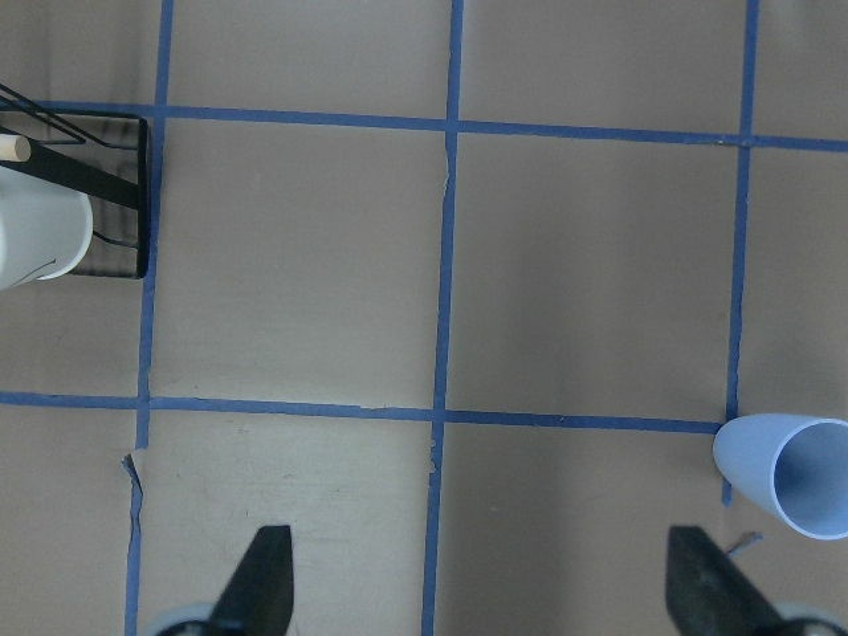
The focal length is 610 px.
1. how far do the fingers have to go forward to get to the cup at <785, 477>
Approx. 317 millimeters.
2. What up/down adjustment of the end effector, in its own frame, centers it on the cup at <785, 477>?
102 millimeters down.
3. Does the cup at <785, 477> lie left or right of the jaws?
Right.
